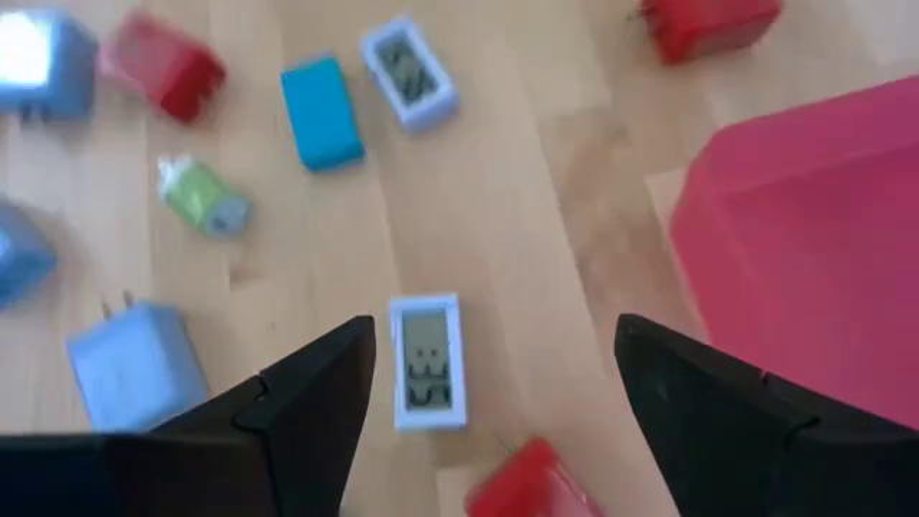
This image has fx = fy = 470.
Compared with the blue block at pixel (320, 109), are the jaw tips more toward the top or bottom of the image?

bottom

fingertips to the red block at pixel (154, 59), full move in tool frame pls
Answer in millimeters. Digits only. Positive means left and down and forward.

(+187, -69, +197)

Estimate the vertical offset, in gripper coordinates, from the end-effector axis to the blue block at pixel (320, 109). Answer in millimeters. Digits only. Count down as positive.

-41

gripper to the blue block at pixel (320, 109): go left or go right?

left

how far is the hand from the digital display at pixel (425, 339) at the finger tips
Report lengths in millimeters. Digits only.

128

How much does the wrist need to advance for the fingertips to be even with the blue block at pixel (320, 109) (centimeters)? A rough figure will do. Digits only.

18

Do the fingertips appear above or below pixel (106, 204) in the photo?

below

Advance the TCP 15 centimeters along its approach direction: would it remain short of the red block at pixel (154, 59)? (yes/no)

yes

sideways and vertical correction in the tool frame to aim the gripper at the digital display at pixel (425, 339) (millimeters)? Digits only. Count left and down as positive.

(+27, +64)

